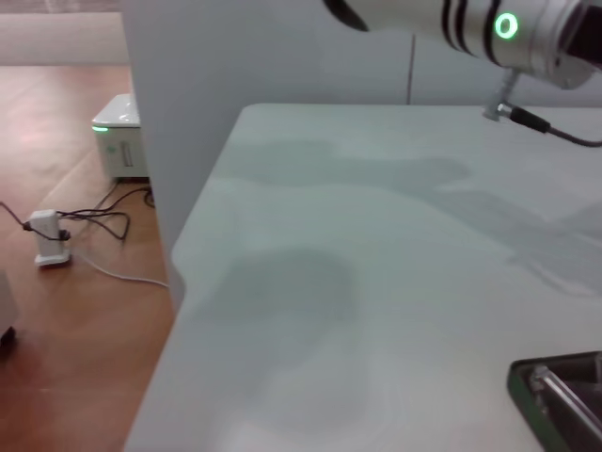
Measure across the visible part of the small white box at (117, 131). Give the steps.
True size ~ 32.0 cm
Edges: (112, 100), (124, 176)
Apparent size = sqrt((124 - 112)**2 + (176 - 100)**2) = 77 px
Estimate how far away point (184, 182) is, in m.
0.89
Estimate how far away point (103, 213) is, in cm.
203.2
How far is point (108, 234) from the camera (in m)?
1.91
